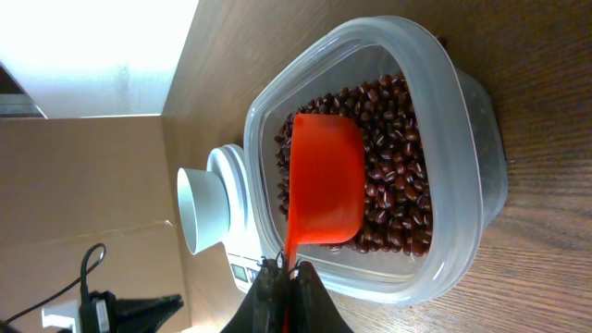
Query: Quick check: how far is pixel [497, 131] from pixel [127, 125], in millimetres? Roughly is fine.
Result: Approximately 1226 mm
Query: Depth ordering question: pixel [57, 42] in front of pixel [497, 131] relative to the camera?
Result: Nope
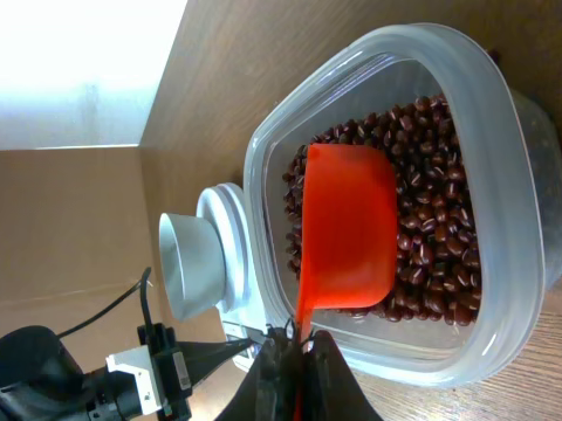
Query: Quick check: how far is pixel [413, 214] from pixel [192, 382], in millimetres? Roughly is fine.
Result: Approximately 307 mm
Query: Depth ordering question: pixel [410, 379] in front of pixel [369, 397] relative to the camera?
Result: Yep
